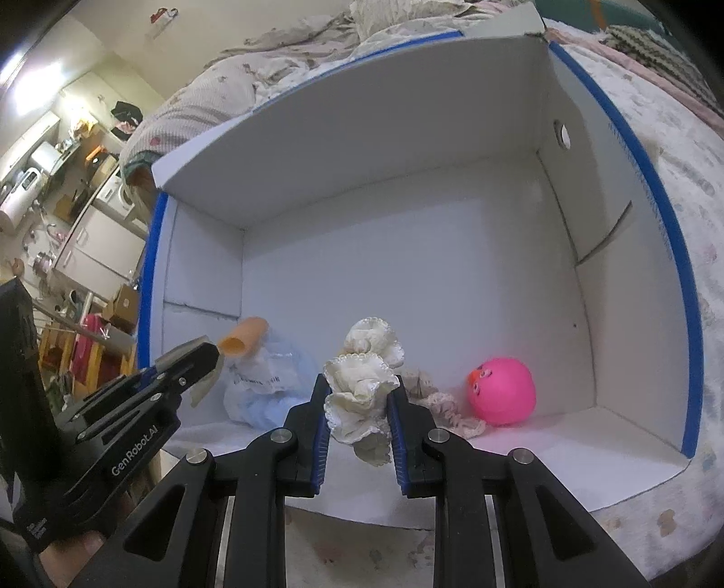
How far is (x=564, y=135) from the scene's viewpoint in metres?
0.123

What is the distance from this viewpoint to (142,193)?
0.446 metres

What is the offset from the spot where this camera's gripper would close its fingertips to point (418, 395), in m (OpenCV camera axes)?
(0.040, 0.020, 0.056)

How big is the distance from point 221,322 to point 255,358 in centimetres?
10.4

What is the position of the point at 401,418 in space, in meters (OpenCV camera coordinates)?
(0.014, 0.035, 0.088)

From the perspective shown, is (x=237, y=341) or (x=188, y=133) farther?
(x=188, y=133)

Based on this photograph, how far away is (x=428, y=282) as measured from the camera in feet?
0.676

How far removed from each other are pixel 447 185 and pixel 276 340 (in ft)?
0.626

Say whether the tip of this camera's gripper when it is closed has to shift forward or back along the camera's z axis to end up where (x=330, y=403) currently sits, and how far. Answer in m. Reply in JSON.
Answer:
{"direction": "back", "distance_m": 0.033}

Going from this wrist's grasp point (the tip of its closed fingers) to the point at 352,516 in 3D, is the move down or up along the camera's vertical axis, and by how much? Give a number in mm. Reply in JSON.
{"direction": "down", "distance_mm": 41}

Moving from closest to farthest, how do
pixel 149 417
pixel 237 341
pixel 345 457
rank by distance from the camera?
pixel 149 417, pixel 345 457, pixel 237 341

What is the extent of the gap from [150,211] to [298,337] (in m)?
0.590

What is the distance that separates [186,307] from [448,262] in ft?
0.756

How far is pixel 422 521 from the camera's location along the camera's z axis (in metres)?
0.078

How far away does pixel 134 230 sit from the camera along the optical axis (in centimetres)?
195.1

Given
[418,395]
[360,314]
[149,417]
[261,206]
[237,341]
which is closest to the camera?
[149,417]

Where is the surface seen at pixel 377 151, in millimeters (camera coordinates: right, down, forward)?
(14, -131, 197)

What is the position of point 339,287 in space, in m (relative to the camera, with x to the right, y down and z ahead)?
(-0.018, -0.022, 0.237)

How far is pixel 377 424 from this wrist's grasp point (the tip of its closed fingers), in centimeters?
3.3

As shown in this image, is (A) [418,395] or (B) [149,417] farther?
(A) [418,395]

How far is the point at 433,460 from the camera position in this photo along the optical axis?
7.1cm

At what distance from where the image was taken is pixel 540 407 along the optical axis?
15.7cm

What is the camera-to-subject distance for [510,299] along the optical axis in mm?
179

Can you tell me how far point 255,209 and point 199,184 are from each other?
0.070 metres

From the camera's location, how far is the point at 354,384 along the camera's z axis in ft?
0.328

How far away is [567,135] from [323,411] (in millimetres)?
221

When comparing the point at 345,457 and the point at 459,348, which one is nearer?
the point at 345,457
